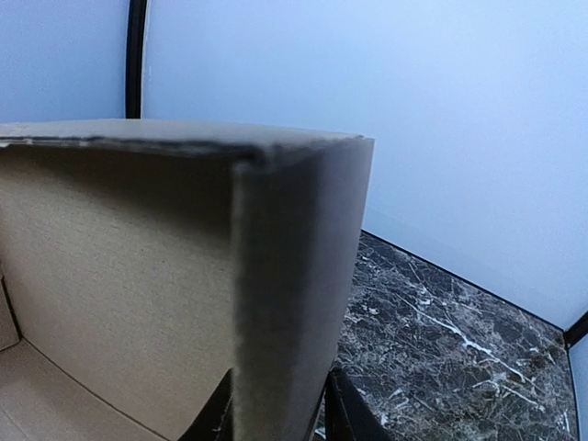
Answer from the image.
**Question:** is pixel (57, 275) nearer to camera compared to pixel (62, 395)
[A] Yes [B] No
**Answer:** [A]

**Question:** what's the real distance pixel (353, 18) to pixel (127, 95)
[A] 1183mm [B] 567mm [C] 272mm [D] 2467mm
**Answer:** [B]

**Question:** How far away from the viewer does pixel (102, 54) sit?
[A] 305mm [B] 558mm
**Answer:** [B]

**Question:** Can you estimate how far pixel (149, 91) is from pixel (57, 275)?
[A] 1330mm [B] 673mm
**Answer:** [B]

**Question:** Can you measure pixel (62, 395) to pixel (102, 54)?
[A] 1225mm [B] 2191mm [C] 685mm
**Answer:** [C]

**Question:** Estimate the distance from the camera to pixel (127, 95).
[A] 682mm [B] 4477mm [C] 1277mm [D] 2391mm
**Answer:** [A]

**Question:** Need to know the nearer one: pixel (353, 18) or pixel (149, 91).
[A] pixel (149, 91) [B] pixel (353, 18)
**Answer:** [B]

**Question:** What's the camera depth reading for pixel (529, 28)?
[A] 314mm [B] 639mm
**Answer:** [A]

